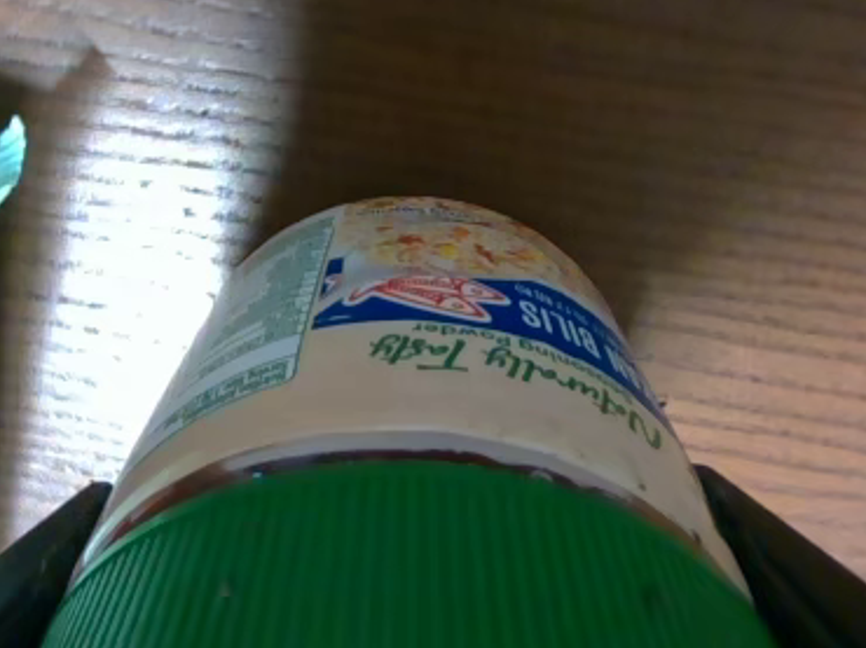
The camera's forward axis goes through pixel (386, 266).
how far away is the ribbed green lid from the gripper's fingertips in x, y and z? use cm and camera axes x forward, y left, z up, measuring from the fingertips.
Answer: -4.2, 0.2, 1.3
